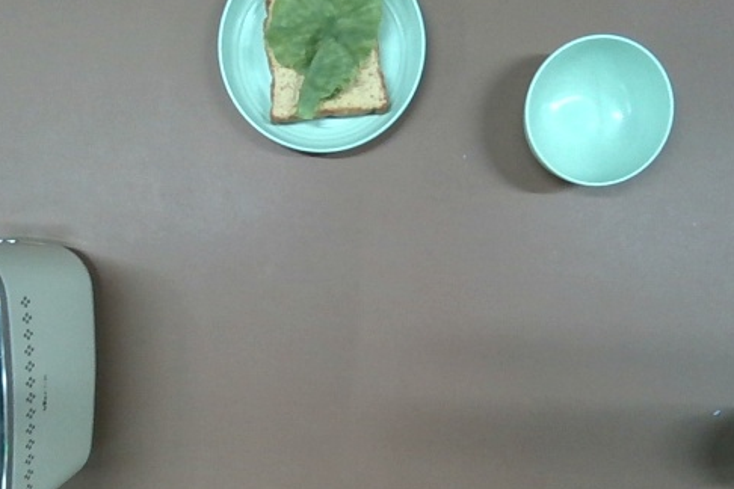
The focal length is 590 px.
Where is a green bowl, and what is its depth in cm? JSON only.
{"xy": [598, 109], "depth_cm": 57.4}
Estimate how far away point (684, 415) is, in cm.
61.6
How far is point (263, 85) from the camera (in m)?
0.58
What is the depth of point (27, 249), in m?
0.52
